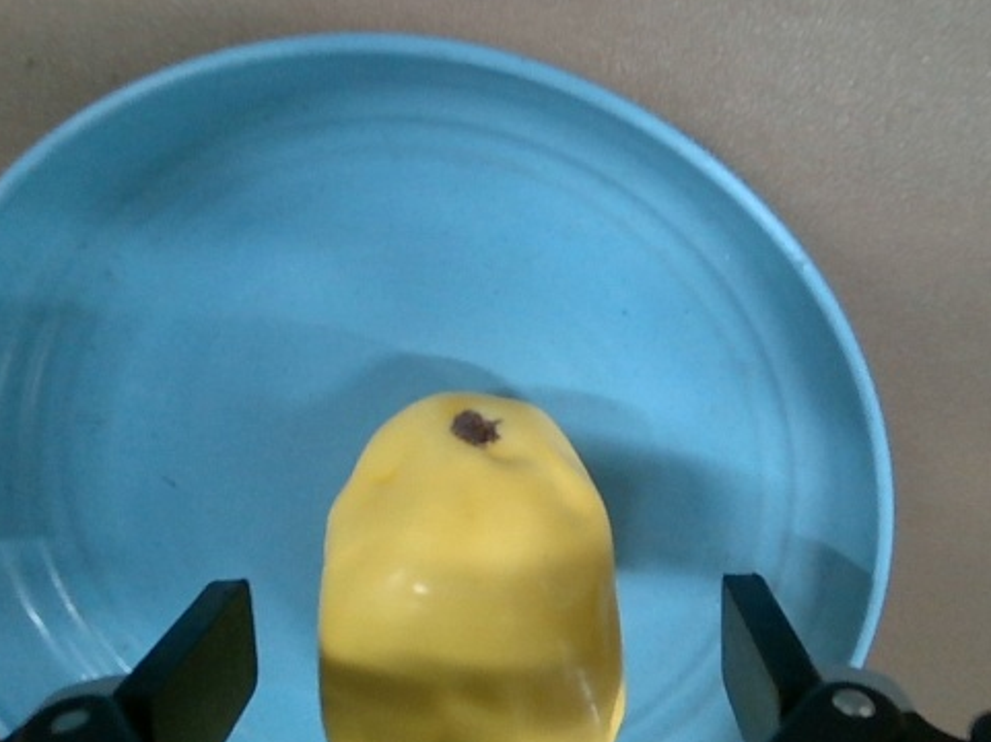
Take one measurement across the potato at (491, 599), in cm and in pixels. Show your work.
Real span ~ 4.6 cm
Opposite edges: (320, 599), (617, 599)
Span in the image = 617 - 320 = 297 px
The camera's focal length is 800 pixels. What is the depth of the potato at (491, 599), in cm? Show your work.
Depth = focal length * real span / span in the image = 800 * 4.6 / 297 = 12.4 cm
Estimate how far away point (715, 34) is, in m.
0.15
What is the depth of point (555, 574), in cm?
11.9
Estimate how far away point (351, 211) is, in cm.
15.2
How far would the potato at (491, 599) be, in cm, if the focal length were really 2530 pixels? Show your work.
Depth = focal length * real span / span in the image = 2530 * 4.6 / 297 = 39.2 cm
